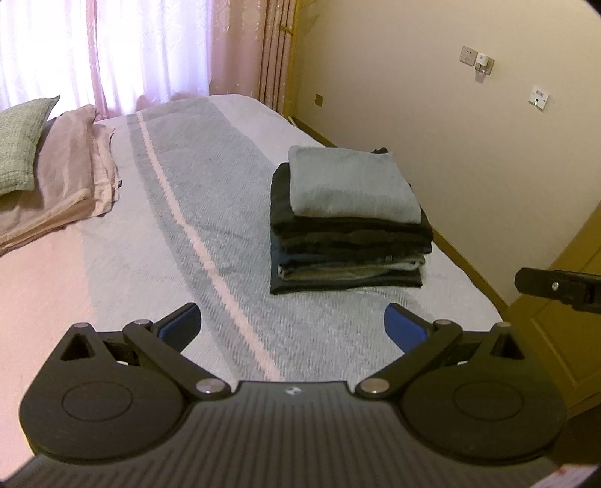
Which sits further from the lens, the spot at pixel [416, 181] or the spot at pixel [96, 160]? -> The spot at pixel [416, 181].
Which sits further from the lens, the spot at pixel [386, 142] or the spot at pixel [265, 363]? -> The spot at pixel [386, 142].
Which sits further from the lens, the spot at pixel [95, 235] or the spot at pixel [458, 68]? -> The spot at pixel [458, 68].
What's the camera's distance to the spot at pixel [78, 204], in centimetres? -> It's about 55.3 cm away.
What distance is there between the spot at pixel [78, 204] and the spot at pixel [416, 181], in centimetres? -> Roughly 163.2 cm in a straight line.
